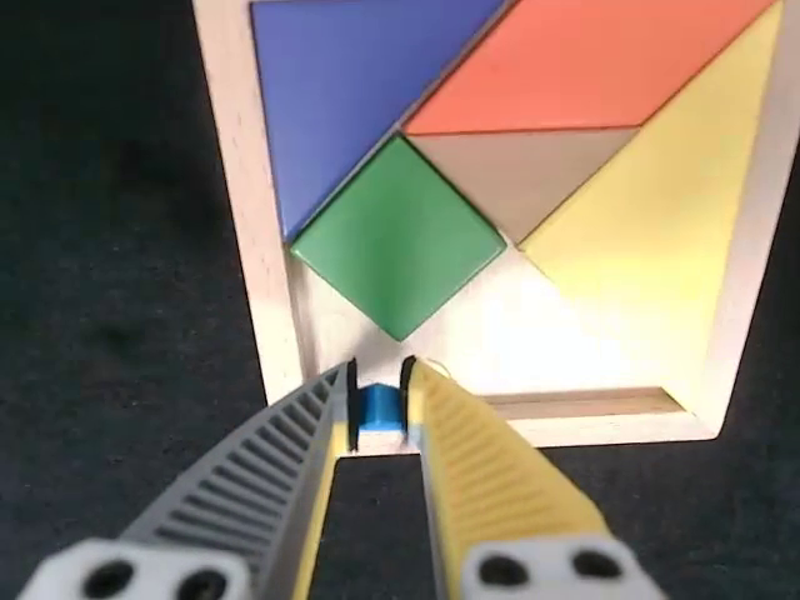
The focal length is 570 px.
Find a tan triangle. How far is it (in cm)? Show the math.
Pixel: (525, 176)
Edges: (524, 131), (528, 234)
Apparent size = √((528 − 524)² + (234 − 131)²) = 103 px
Real size ≈ 2.3 cm
Distance from the camera = focal length × real size ÷ apparent size = 570 × 2.3 ÷ 103 = 12.7 cm
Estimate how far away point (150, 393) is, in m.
0.151
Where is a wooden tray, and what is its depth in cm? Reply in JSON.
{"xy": [236, 186], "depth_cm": 12.4}
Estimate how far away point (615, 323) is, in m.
0.143
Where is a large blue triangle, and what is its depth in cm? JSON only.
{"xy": [344, 88], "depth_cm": 11.7}
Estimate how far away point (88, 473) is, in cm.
16.2
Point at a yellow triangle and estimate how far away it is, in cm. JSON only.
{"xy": [661, 236], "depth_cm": 13.2}
